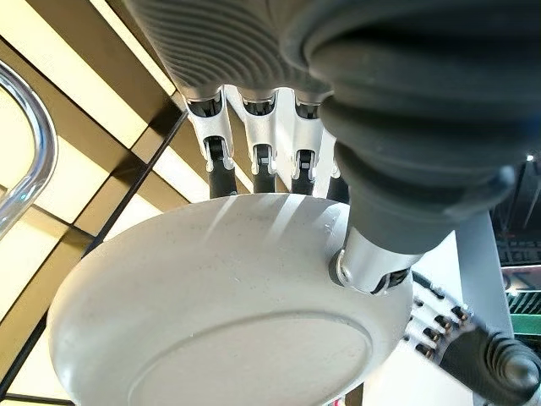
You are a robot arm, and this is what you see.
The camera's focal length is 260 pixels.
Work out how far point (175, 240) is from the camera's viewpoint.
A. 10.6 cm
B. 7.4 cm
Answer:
A
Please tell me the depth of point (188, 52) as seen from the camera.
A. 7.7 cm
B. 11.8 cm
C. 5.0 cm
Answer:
A
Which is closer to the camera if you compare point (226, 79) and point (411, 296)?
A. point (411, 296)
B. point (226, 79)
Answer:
B
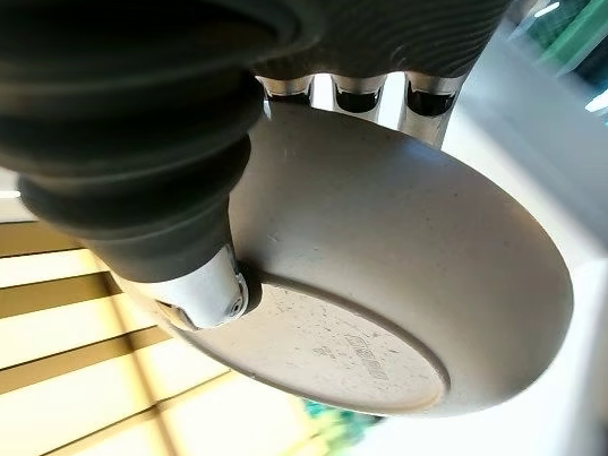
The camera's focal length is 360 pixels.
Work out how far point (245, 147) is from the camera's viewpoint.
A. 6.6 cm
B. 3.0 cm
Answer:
A
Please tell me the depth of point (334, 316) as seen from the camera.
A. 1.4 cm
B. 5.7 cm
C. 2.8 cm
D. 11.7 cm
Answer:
D
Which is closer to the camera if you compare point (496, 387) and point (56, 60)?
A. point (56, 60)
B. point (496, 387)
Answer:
A
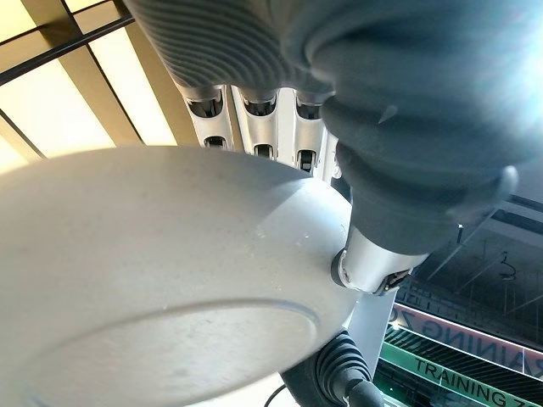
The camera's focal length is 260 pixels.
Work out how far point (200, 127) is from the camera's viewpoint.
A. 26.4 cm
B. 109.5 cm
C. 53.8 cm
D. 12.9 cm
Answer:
D
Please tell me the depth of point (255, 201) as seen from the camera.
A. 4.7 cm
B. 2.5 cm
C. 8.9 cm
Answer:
C
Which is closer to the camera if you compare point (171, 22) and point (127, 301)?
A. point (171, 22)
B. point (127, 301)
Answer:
A
